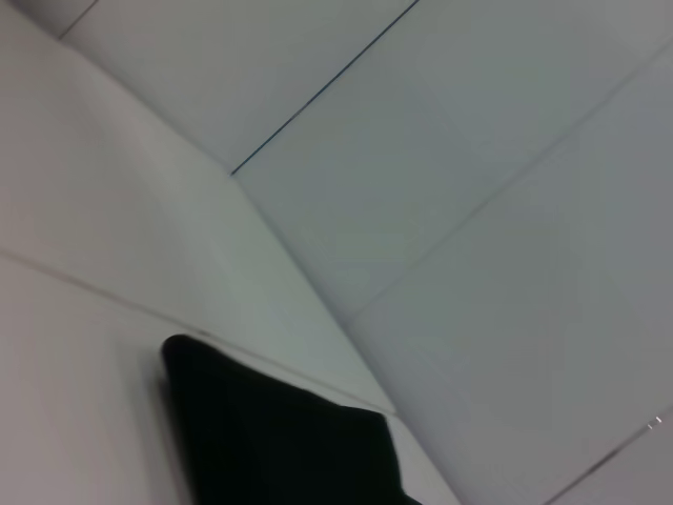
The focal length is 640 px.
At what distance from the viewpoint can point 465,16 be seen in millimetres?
1063

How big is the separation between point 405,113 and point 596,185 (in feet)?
1.062

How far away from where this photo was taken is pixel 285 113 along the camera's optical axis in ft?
3.697

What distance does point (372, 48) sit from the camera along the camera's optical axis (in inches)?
44.10

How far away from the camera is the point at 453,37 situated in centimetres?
106.1

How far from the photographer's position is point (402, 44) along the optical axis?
1.097 m

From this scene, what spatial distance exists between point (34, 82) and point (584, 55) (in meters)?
0.756

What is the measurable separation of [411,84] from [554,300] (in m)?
0.430

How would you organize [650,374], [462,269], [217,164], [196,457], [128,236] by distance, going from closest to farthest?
[196,457]
[128,236]
[650,374]
[462,269]
[217,164]

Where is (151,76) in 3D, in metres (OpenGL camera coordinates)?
(-0.274, 0.279, -0.997)

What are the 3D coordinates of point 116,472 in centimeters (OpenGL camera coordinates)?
(-10.1, -10.2, -30.5)

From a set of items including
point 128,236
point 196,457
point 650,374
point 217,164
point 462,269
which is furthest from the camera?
point 217,164

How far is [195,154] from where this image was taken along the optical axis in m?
1.032

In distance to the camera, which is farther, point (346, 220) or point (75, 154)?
point (346, 220)

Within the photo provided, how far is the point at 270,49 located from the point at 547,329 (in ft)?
2.004

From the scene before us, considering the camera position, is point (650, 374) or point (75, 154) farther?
point (650, 374)

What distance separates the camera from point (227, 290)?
65.3 cm

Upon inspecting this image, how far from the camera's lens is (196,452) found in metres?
0.376

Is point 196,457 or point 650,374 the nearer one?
point 196,457

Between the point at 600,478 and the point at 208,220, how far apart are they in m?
0.569

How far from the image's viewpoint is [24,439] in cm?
27.3

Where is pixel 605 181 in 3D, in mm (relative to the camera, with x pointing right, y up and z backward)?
(383, 104, -898)

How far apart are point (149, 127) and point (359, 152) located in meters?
0.346
